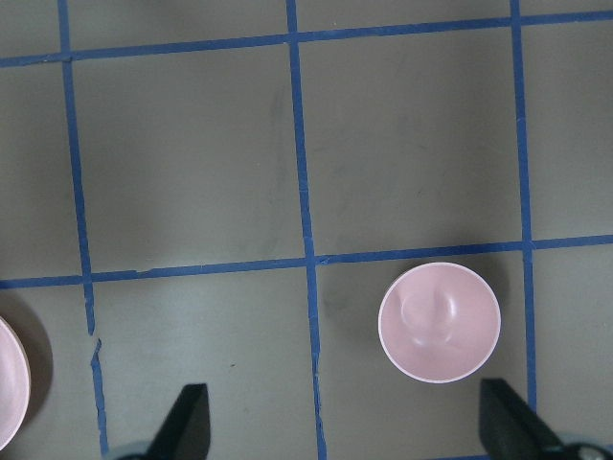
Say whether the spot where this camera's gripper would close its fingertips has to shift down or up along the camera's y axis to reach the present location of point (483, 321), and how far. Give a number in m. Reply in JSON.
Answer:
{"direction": "down", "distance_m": 0.033}

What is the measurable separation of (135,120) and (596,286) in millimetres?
528

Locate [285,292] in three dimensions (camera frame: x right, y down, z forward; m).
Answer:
(-0.024, 0.067, 0.484)

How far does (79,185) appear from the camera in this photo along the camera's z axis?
1.567 ft

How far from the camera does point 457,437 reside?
49.4 centimetres

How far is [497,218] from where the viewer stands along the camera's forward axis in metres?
0.48

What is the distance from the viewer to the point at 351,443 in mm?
494

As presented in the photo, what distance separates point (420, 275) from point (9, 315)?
449 millimetres

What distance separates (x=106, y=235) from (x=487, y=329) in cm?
40.9

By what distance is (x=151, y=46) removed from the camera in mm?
468

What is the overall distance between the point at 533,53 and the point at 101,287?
0.53 metres

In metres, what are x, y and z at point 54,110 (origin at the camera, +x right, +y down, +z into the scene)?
(-0.270, -0.129, 0.472)

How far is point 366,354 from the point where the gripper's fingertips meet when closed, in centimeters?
34.1

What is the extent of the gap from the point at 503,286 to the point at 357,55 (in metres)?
0.29

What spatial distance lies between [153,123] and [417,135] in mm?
280

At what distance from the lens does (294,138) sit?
47.4cm

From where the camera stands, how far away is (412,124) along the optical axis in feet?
1.55

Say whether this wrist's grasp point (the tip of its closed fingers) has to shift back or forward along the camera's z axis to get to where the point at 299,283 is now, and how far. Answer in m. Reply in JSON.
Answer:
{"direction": "forward", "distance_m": 0.323}

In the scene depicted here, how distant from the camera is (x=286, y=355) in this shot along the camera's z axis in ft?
1.60

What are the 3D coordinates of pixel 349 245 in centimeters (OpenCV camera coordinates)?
(4.5, 1.5, 48.1)

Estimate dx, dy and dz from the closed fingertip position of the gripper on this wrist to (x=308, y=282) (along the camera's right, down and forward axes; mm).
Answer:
(-11, -3, 323)

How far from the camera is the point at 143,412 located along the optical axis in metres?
0.49
